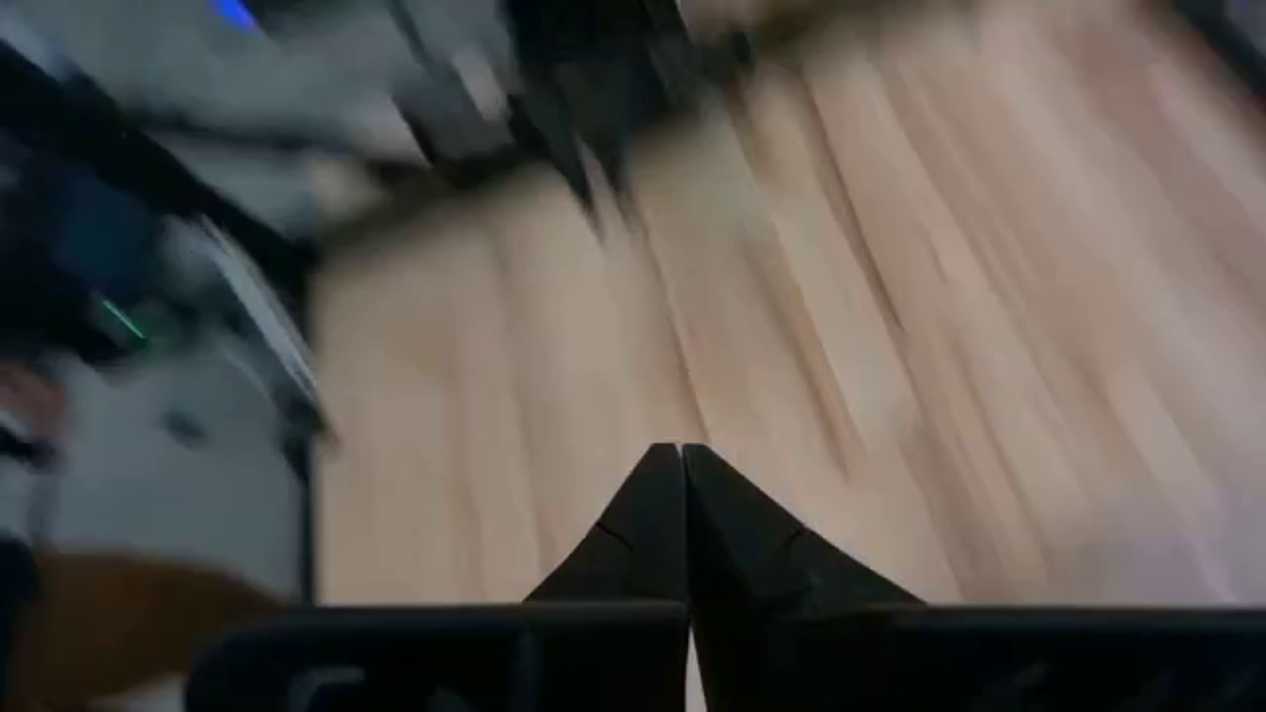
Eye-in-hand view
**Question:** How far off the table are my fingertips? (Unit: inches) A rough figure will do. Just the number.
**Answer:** 12

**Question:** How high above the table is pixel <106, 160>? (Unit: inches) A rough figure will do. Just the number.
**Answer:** 7

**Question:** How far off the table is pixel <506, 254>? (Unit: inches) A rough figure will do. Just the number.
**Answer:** 0

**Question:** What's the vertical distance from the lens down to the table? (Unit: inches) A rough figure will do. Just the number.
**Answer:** 16

